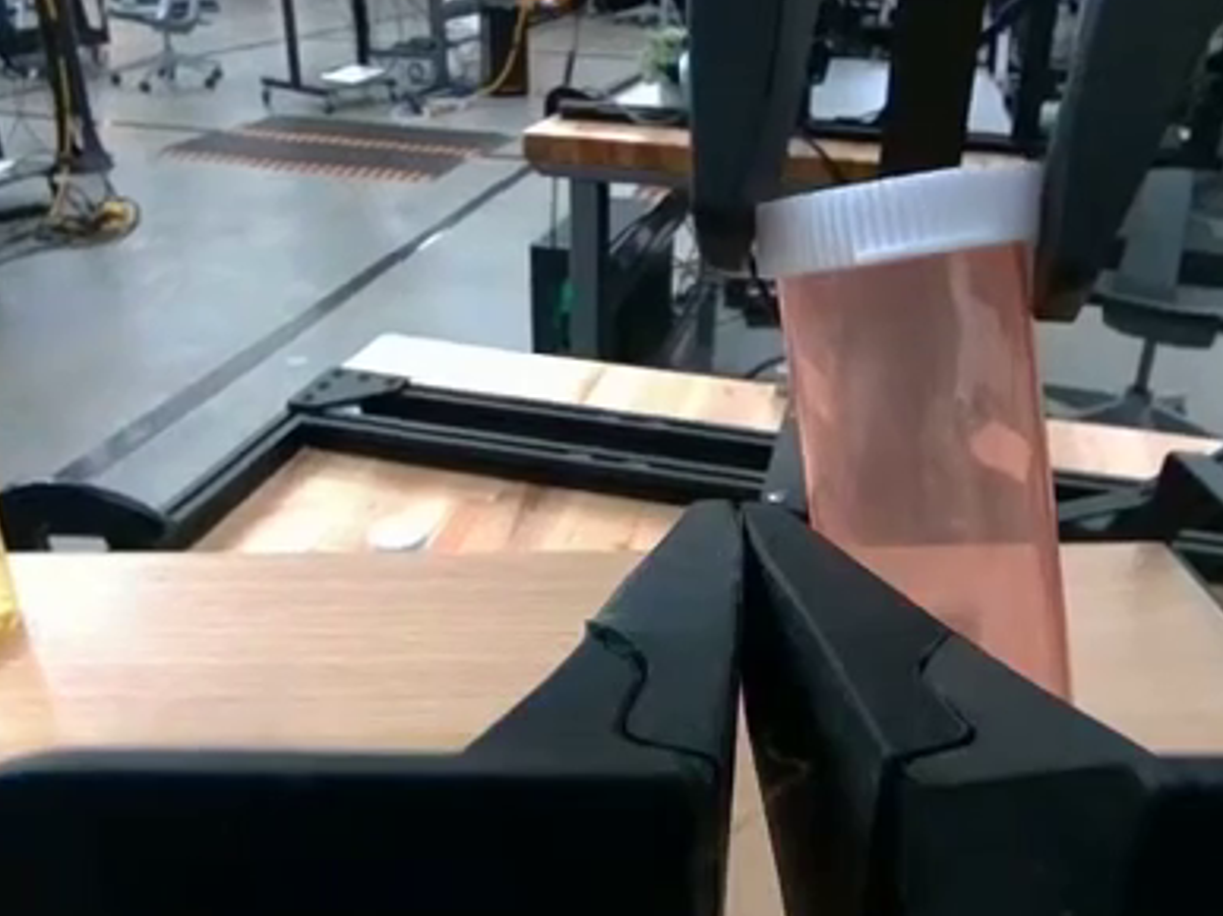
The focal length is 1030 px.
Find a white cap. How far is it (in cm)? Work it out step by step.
Pixel: (952, 210)
Edge pixels: (760, 238), (1038, 198)
Size in pixels = sqrt((1038 - 760)^2 + (238 - 198)^2) = 281 px
Real size ≈ 3.7 cm
Depth = focal length * real size / size in pixels = 1030 * 3.7 / 281 = 13.6 cm
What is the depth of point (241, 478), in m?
0.60
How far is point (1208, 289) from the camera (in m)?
1.81
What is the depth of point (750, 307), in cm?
256.8
